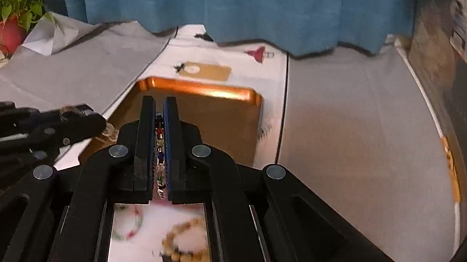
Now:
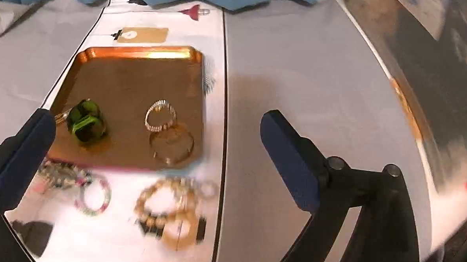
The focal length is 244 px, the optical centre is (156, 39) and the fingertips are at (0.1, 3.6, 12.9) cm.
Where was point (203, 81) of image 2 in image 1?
[259, 125]
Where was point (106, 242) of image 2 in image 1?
out of view
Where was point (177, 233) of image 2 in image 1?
out of view
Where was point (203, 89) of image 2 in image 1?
[257, 134]
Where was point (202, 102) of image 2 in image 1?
[255, 146]
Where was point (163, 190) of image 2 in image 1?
[196, 229]
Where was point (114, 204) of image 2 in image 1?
[143, 234]
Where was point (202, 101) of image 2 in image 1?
[255, 145]
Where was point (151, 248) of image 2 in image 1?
out of view
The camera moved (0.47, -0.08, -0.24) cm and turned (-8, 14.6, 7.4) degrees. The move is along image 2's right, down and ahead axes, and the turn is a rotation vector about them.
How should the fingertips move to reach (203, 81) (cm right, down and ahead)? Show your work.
Match in image 1: (259, 125)
Lens distortion: too large to triangulate
Depth by eye ≈ 38.7 cm
Right of the camera ≈ 7.5 cm
Down from the camera ≈ 6.9 cm
From the fingertips = (right, down, depth) - fingertips = (7.5, 6.9, 38.7) - (0.1, 3.6, 12.9) = (7.4, 3.3, 25.8) cm
Is that point where the fingertips would close? no
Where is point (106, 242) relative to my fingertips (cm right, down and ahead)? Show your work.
Match in image 1: out of view, so can't triangulate
Depth by eye ≈ 20.9 cm
Right of the camera ≈ -6.0 cm
Down from the camera ≈ 24.1 cm
From the fingertips = (right, down, depth) - fingertips = (-6.0, 24.1, 20.9) - (0.1, 3.6, 12.9) = (-6.1, 20.5, 8.0) cm
Is that point where the fingertips would close? no
